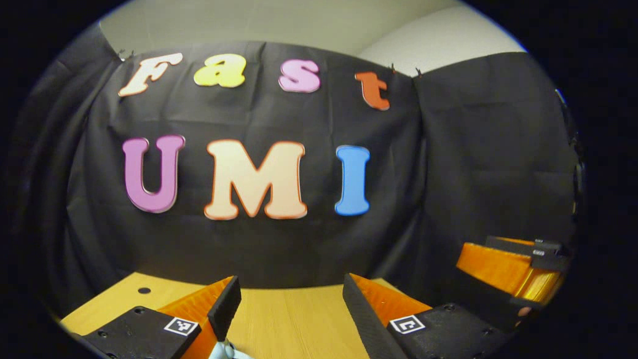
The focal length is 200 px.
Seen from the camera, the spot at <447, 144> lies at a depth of 795 mm.
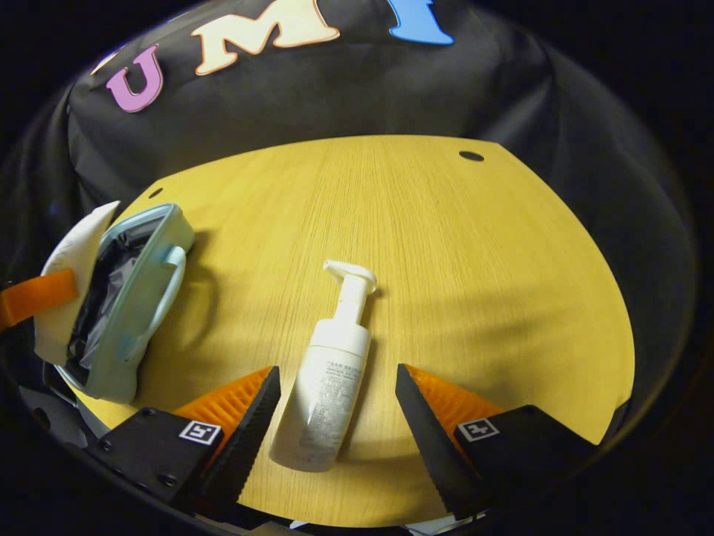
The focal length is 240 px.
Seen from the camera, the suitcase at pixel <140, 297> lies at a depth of 172 mm.
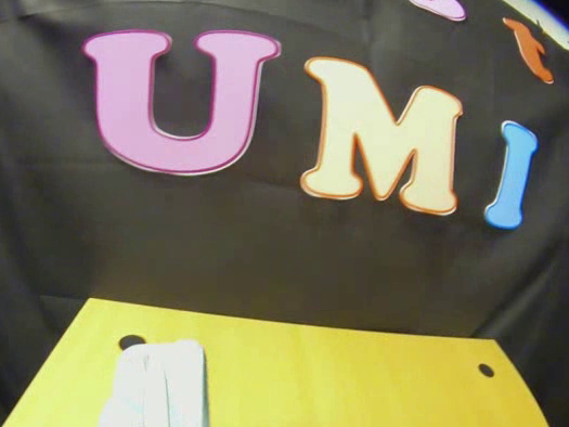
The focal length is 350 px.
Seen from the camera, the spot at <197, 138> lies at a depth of 559 mm.
